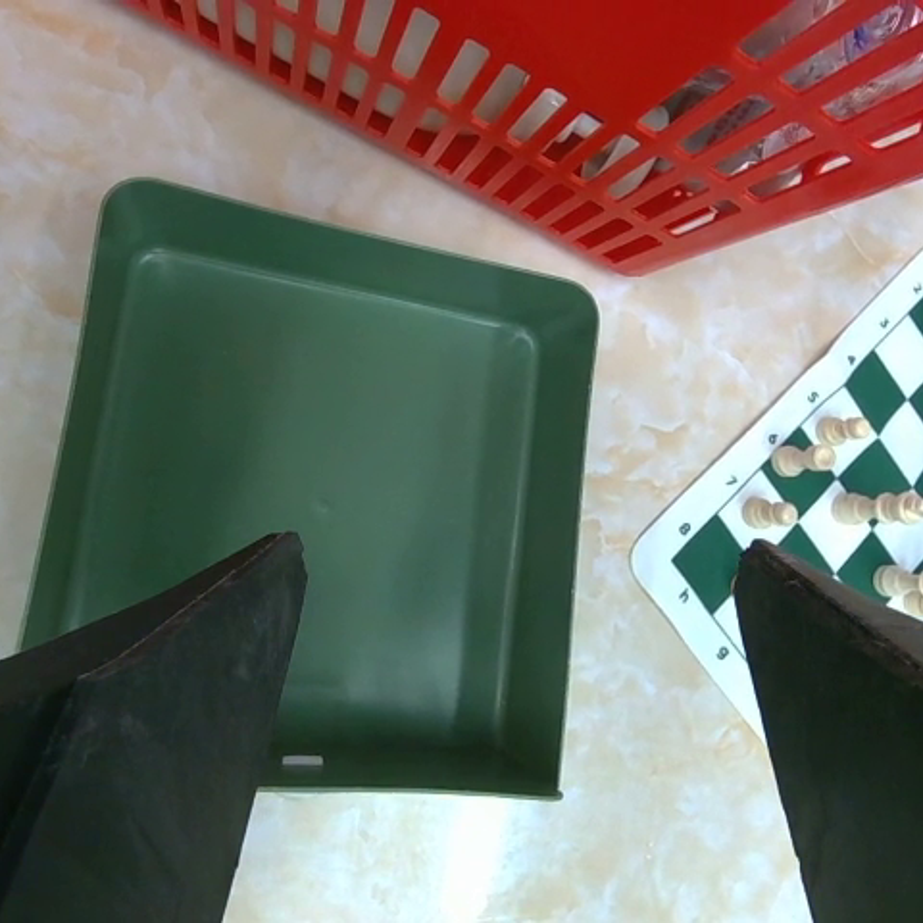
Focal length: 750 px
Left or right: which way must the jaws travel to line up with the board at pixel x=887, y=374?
Right

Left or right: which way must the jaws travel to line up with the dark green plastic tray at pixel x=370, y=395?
Left

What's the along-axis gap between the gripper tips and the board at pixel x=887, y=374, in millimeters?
240 mm

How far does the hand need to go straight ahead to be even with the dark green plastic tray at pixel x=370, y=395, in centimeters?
15.1 cm

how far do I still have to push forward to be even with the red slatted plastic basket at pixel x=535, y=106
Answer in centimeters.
18.6 cm

